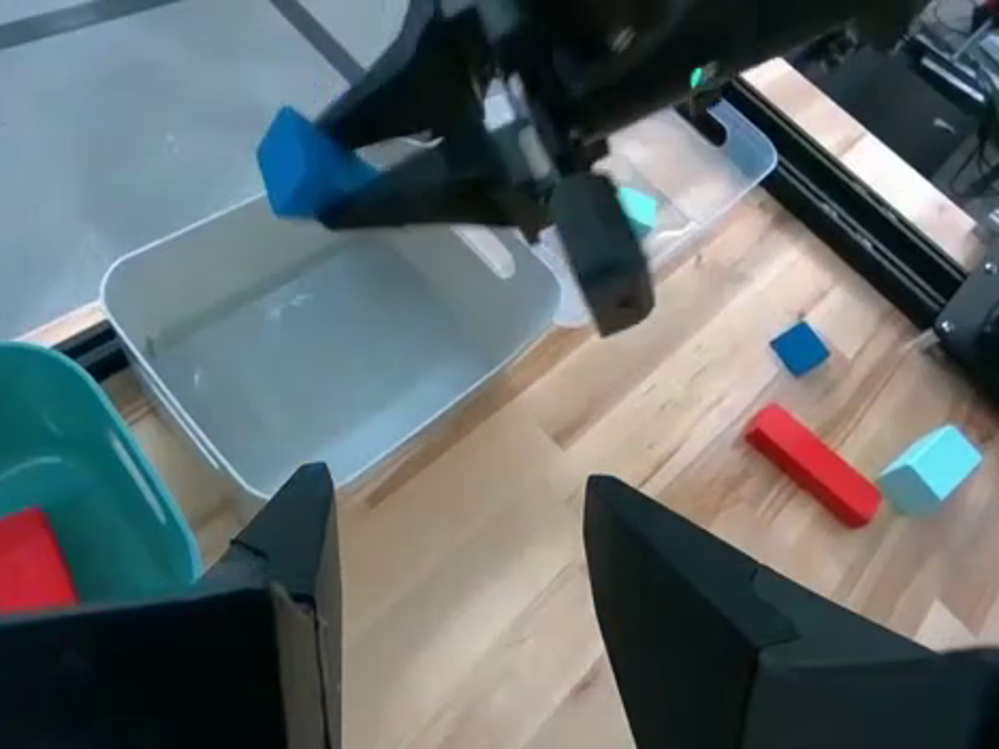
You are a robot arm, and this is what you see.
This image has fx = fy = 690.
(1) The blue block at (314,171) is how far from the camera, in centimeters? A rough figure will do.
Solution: Depth: 24 centimeters.
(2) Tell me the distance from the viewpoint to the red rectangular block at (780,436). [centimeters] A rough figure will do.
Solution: 44 centimeters or so.
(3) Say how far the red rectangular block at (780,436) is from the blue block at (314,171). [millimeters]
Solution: Straight line: 340 millimeters.
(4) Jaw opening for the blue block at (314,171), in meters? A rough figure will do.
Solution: 0.04 meters, roughly.
